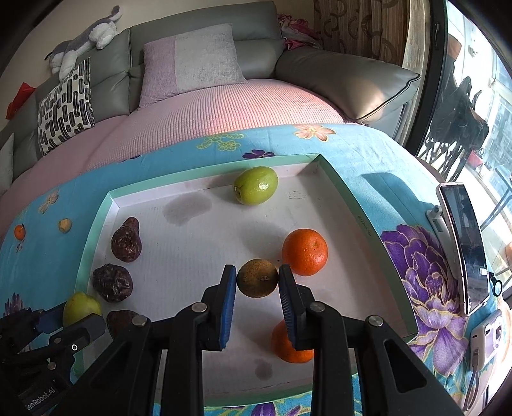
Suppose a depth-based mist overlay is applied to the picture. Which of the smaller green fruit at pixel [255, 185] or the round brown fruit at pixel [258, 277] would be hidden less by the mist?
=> the round brown fruit
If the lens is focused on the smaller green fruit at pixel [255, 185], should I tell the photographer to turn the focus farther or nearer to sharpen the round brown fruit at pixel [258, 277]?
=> nearer
